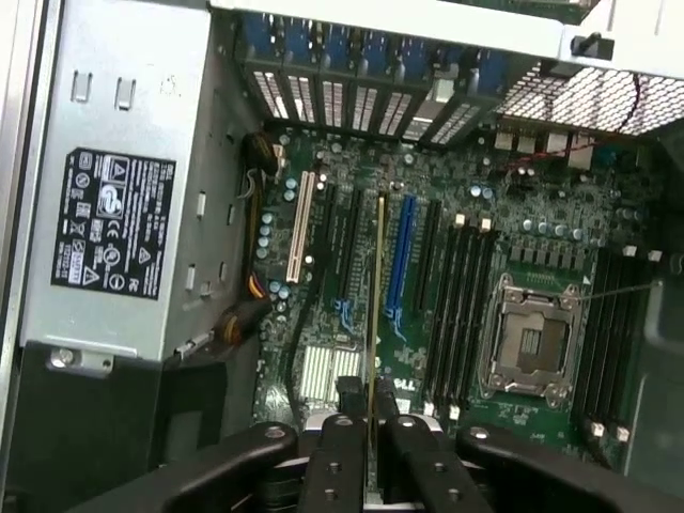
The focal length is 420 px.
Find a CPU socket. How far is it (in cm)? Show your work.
Location: (532, 325)
Edges: (523, 393), (538, 290)
Size in the image = sqrt((538 - 523)**2 + (393 - 290)**2) = 104 px
True size ~ 8.5 cm
Distance = focal length * true size / size in the image = 420 * 8.5 / 104 = 34.3 cm
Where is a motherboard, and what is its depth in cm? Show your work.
Location: (511, 246)
Edges: (256, 257), (643, 306)
Size in the image = sqrt((643 - 256)**2 + (306 - 257)**2) = 390 px
True size ~ 31.8 cm
Distance = focal length * true size / size in the image = 420 * 31.8 / 390 = 34.2 cm
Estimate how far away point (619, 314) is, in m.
0.338
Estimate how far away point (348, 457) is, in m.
0.089
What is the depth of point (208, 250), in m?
0.246
